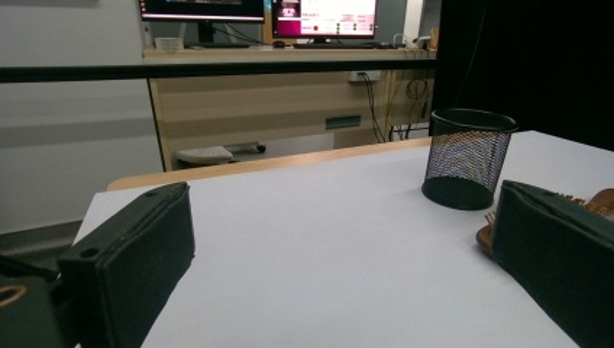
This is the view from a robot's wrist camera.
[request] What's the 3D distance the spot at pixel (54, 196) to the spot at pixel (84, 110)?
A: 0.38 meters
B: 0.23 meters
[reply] A
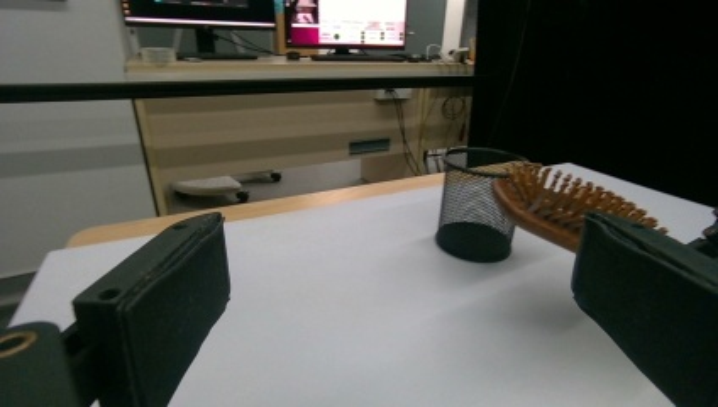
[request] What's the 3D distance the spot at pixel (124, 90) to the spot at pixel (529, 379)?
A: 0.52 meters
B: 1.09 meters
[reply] B
